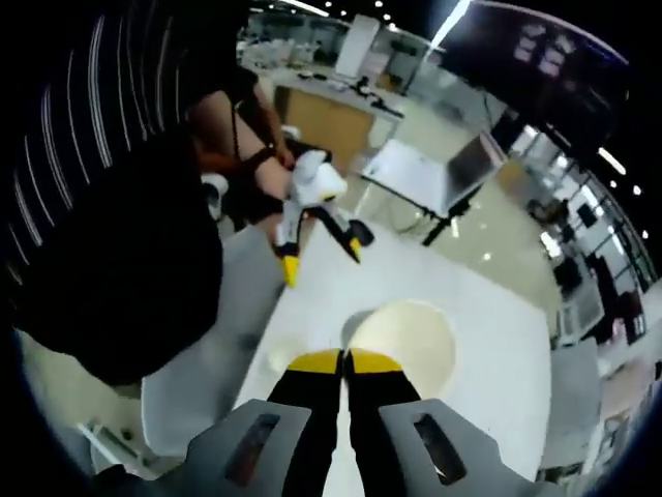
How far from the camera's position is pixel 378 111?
57.52 inches

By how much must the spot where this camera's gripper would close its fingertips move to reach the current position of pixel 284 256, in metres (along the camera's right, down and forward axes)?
(-0.095, -0.049, 0.192)

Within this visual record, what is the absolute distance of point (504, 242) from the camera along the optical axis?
2.554m

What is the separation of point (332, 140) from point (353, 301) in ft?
5.719

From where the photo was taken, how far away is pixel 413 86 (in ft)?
13.083

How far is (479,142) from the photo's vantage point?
1.826 feet

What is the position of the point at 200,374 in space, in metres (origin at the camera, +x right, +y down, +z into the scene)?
(-0.245, 0.212, 0.279)

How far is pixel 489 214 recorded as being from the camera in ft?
9.337

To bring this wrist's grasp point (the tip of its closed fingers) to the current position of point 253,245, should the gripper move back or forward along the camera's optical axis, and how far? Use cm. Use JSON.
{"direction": "forward", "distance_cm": 23.7}

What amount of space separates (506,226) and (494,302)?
3.157 m

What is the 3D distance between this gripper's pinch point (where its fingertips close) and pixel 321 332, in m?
0.338

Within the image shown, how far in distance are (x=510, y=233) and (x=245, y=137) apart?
3828 millimetres

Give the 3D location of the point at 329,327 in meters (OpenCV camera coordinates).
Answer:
(-0.026, 0.162, 0.453)

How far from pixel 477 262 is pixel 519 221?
8.026ft

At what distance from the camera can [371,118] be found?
5.175ft

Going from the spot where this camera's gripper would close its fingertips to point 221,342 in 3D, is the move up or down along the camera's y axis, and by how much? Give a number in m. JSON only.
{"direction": "down", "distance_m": 0.111}

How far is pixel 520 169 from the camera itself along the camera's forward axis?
10.831ft

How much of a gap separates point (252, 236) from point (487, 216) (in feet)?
11.235

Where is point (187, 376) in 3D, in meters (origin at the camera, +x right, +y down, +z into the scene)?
(-0.256, 0.207, 0.256)

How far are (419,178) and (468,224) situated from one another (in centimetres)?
226.4

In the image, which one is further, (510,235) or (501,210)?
(501,210)

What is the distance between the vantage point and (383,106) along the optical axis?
1551mm

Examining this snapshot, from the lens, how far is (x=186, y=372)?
25.5 centimetres

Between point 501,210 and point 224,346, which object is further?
point 501,210

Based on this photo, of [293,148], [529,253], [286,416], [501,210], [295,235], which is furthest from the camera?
[501,210]

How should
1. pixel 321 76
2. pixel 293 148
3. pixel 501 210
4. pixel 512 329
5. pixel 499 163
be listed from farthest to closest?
pixel 501 210 > pixel 321 76 > pixel 293 148 > pixel 512 329 > pixel 499 163

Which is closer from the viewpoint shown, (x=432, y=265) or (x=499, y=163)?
(x=499, y=163)
